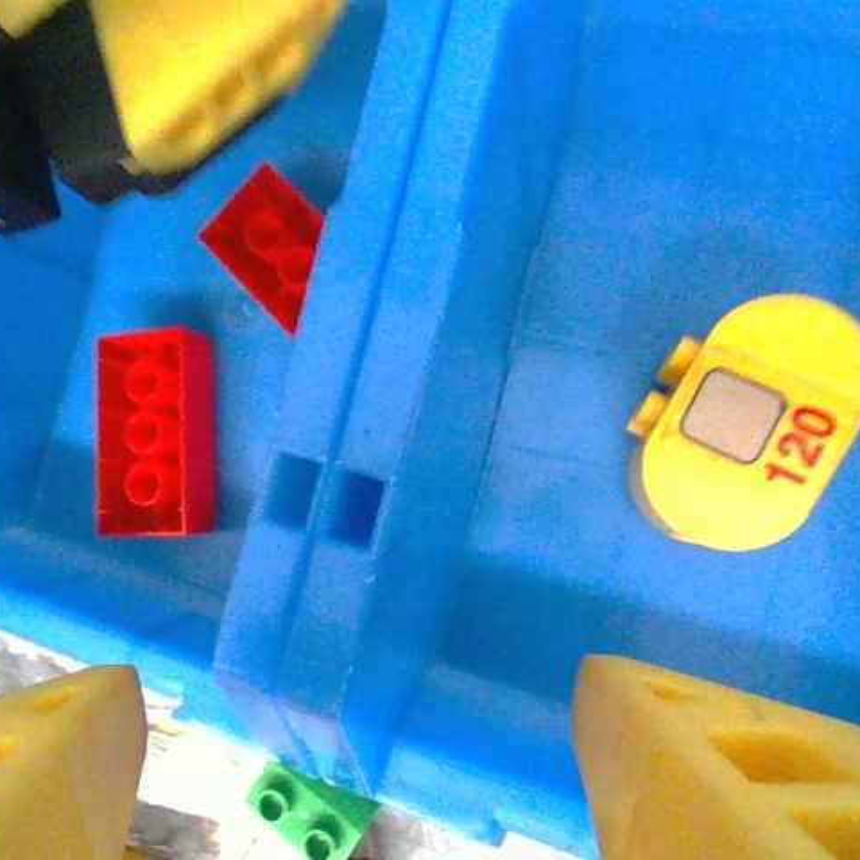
Question: Which horizontal way, in image terms, does the red lego at 156,375 need to be moved to align with the gripper?
Answer: Right

Question: Relative to the red lego at 156,375, where is the yellow lego at 762,412 along the camera's left/right, up/down and forward/back axes? Measure in centimetres.
Answer: 15.3 cm to the right, 1.3 cm down and 6.4 cm back

